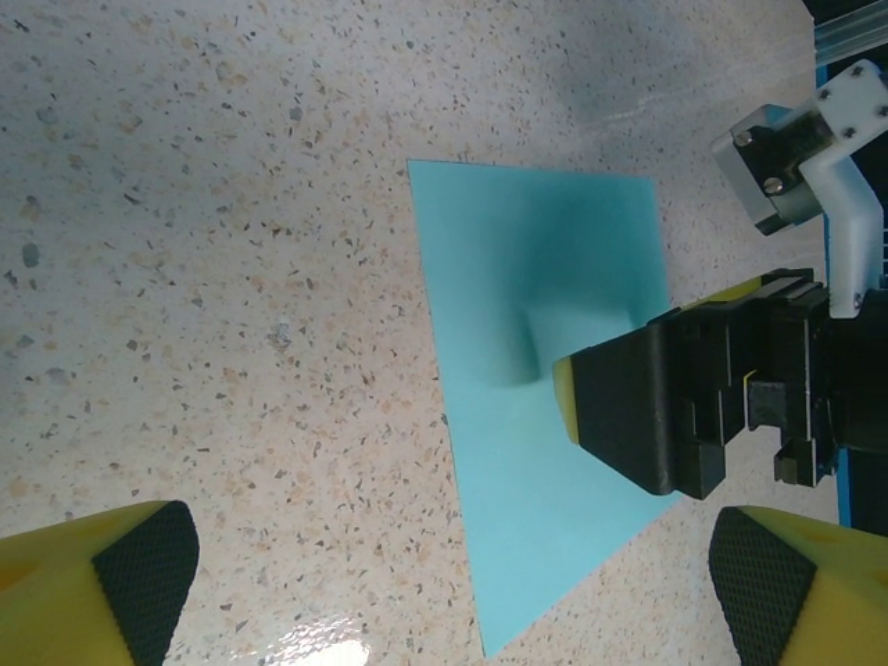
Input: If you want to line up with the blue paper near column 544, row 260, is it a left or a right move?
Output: right
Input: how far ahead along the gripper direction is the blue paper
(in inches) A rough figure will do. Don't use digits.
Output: seven inches
